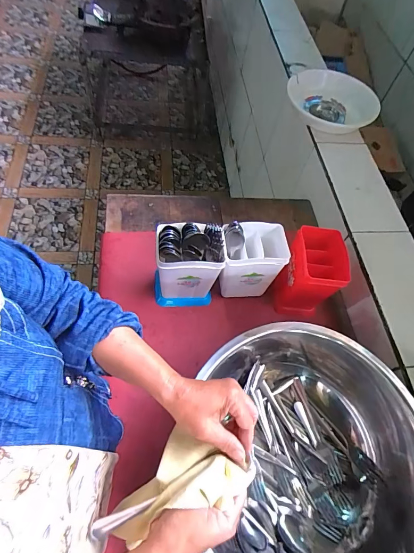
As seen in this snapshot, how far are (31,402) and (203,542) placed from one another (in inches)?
8.29

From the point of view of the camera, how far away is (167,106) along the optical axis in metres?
2.040

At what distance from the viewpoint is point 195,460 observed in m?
0.349

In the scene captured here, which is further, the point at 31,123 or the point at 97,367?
the point at 31,123

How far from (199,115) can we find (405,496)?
204.7 cm

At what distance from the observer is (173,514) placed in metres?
0.311

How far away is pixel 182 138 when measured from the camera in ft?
6.186

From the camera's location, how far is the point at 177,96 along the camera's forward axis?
6.737ft

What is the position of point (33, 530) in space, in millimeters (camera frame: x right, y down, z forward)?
(-125, 184, 233)

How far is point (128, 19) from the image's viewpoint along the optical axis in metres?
1.468

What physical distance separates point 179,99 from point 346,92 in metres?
1.351

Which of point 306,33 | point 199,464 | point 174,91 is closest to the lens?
point 199,464

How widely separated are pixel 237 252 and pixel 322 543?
0.503 metres

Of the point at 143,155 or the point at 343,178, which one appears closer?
the point at 343,178

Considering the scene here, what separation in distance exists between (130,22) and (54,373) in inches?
67.72

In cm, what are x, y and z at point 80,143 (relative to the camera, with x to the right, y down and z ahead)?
(-69.1, -72.6, 175.5)

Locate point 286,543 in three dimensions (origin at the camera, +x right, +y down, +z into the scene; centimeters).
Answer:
(12.4, 41.7, 50.5)

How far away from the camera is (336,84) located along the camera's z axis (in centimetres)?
95.5

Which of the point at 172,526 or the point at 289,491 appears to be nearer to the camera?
the point at 172,526

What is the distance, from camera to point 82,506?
1.019ft

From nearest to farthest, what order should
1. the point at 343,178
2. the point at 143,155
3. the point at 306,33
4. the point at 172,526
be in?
the point at 172,526 < the point at 343,178 < the point at 306,33 < the point at 143,155

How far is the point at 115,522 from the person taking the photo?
0.341 metres

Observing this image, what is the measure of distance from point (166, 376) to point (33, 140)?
1.844 metres
